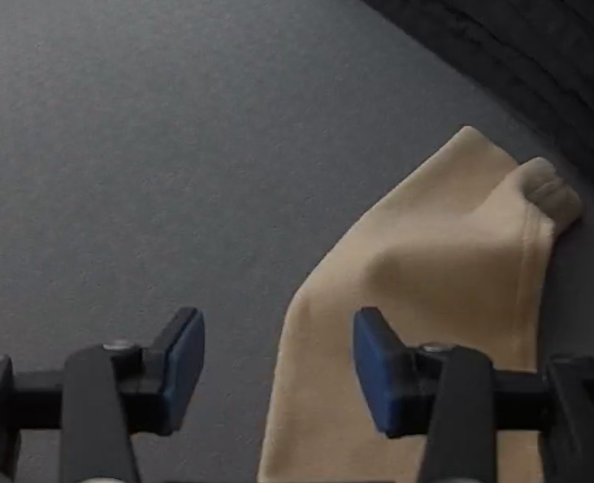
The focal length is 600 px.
What is the depth value of the surface at column 535, row 6 (cm)?

About 27.4cm

Tell me which of the sleeve near column 441, row 258 and the surface at column 135, row 406 is more distant from the lens.

The sleeve near column 441, row 258

Tell me how far into the scene the surface at column 279, row 263 sits, measured from the camera. Answer in cm.

About 26.3cm

What's the distance from my viewpoint to the surface at column 84, row 175 (cm)?

About 29.2cm

